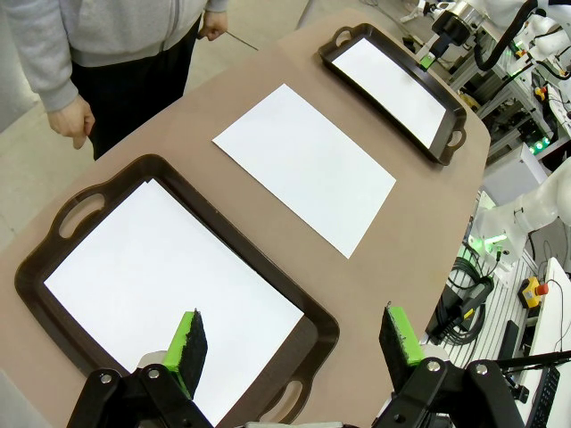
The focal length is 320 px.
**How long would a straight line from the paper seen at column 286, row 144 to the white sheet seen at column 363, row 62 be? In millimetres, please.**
That's roughly 357 millimetres.

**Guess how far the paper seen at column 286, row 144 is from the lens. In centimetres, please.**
55.2 centimetres.

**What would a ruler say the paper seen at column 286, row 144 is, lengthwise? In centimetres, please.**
About 29.3 centimetres, I think.

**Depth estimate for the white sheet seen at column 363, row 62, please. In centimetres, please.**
That's 71.5 centimetres.

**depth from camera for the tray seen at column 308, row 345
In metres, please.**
Approximately 0.438 metres.

